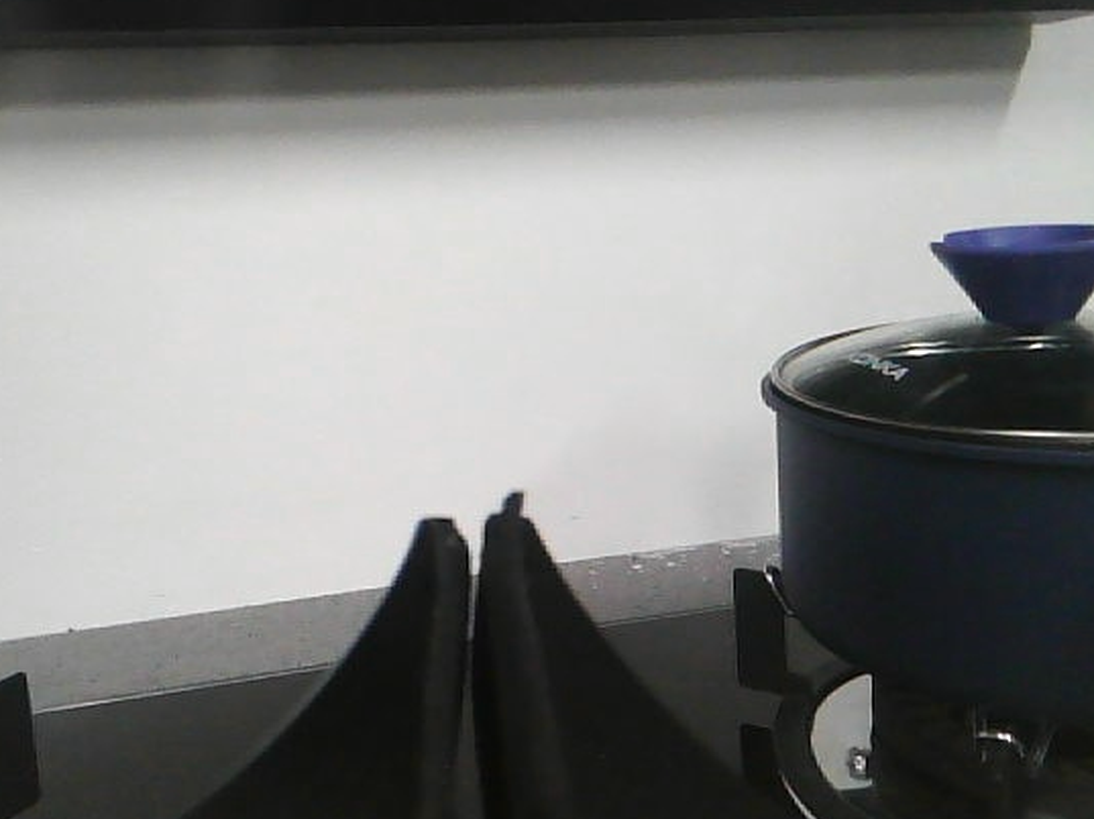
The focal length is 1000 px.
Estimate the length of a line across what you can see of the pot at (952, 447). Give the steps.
Actual span ≈ 14.5 cm
Opposite edges: (945, 241), (945, 697)
Span in the image = 697 - 241 = 456 px
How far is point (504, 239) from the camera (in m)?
0.576
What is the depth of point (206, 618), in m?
0.558
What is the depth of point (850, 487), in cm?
31.7
